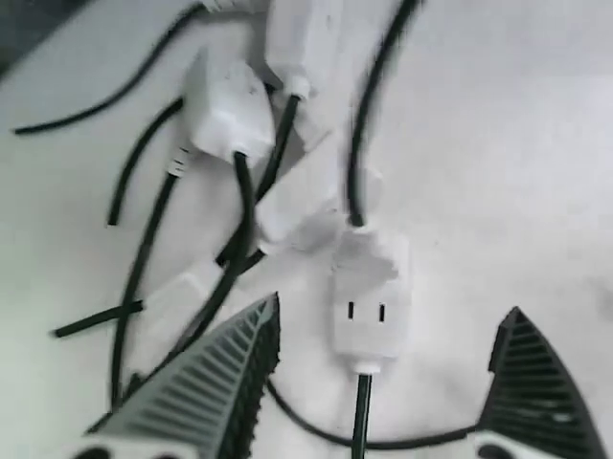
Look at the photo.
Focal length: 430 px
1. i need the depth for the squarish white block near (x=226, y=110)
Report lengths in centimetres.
Around 15.1 cm.
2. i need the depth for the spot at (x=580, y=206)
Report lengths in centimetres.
Around 16.6 cm.
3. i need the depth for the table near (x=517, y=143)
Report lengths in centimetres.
Around 17.2 cm.
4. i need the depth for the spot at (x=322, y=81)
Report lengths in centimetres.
Around 18.4 cm.
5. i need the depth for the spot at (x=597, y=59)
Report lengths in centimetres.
Around 16.6 cm.
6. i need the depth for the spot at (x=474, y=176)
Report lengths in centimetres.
Around 17.6 cm.
